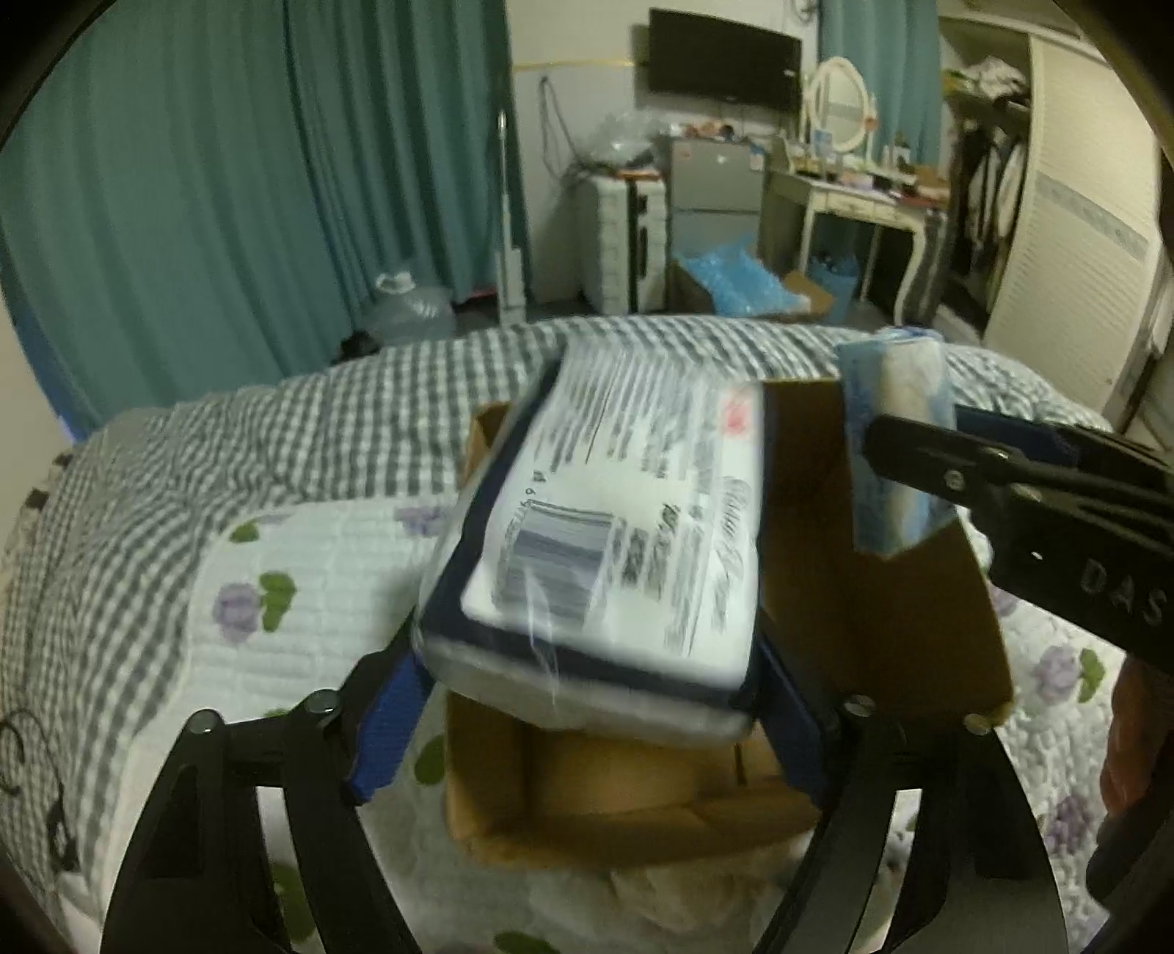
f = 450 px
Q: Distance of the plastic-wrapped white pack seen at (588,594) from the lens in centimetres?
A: 9.6
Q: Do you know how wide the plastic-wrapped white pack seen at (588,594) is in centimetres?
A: 7.6
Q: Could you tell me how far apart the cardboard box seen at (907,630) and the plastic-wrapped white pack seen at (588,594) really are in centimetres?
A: 19.8
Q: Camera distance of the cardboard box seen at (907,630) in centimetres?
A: 18.6
